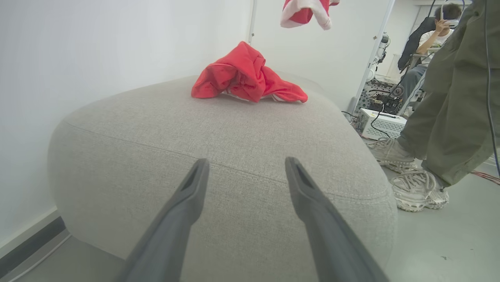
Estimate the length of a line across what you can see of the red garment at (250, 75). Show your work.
Actual size ≈ 9.3 cm
Endpoints: (249, 100), (253, 48)
Apparent size = √((253 - 249)² + (100 - 48)²) = 52 px
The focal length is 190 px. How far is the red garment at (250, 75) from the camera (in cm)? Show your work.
Distance from the camera = focal length · actual size / apparent size = 190 · 9.3 / 52 = 34.0 cm
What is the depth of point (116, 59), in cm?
50.0
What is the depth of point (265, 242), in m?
0.227
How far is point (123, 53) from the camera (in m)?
0.512
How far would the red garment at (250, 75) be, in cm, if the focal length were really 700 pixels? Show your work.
Distance from the camera = focal length · actual size / apparent size = 700 · 9.3 / 52 = 125.2 cm
